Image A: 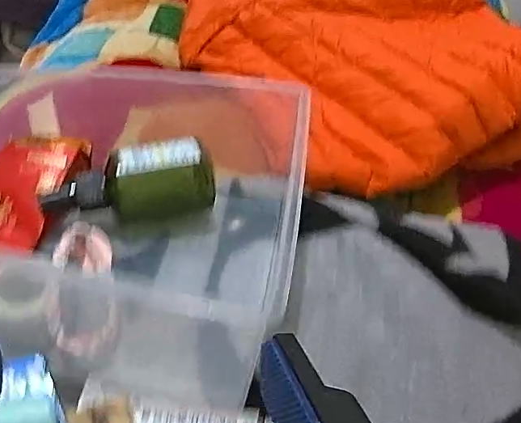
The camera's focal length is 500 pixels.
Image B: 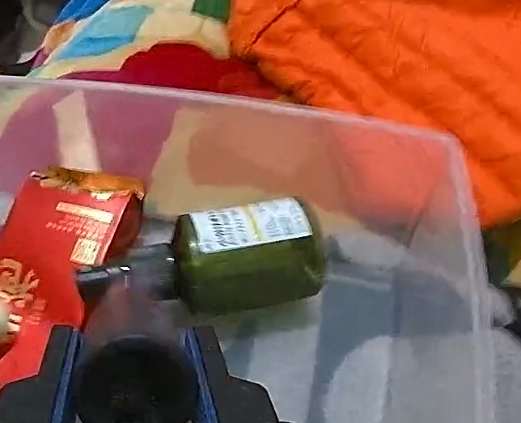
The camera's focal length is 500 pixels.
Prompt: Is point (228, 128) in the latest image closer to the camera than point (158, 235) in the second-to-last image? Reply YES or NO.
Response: YES

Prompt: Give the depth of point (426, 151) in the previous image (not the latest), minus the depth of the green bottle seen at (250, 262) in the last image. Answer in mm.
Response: 267mm

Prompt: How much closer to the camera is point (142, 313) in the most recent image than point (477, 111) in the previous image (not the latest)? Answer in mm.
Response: 347mm

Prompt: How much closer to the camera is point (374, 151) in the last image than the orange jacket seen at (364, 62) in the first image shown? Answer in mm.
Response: 303mm

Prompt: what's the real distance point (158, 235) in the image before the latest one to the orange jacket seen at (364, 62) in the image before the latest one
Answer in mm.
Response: 325mm

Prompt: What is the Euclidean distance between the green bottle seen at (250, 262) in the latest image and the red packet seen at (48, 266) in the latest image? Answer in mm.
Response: 85mm

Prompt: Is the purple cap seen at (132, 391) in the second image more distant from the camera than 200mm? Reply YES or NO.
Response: NO

